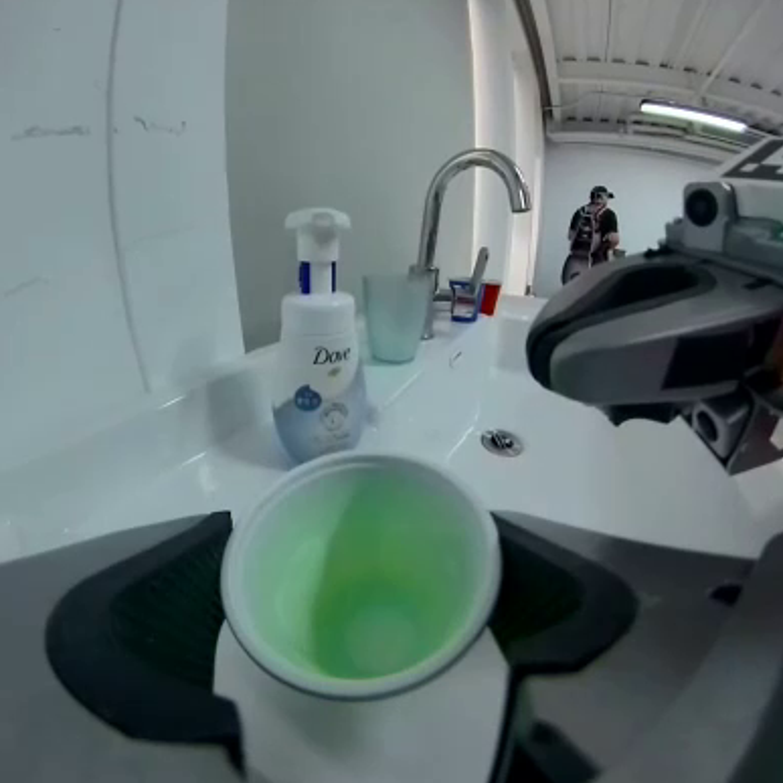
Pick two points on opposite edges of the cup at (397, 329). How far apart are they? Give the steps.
Real size ≈ 9.9 cm
Edges: (397, 274), (397, 361)
Size in the image = 361 - 274 = 87 px
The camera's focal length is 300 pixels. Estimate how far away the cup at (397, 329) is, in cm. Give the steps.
Depth = focal length · real size / size in the image = 300 · 9.9 / 87 = 34.1 cm
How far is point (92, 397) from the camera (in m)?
0.177
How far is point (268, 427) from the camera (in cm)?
25.4
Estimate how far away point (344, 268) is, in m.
0.635
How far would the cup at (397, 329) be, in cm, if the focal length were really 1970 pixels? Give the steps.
Depth = focal length · real size / size in the image = 1970 · 9.9 / 87 = 224.2 cm
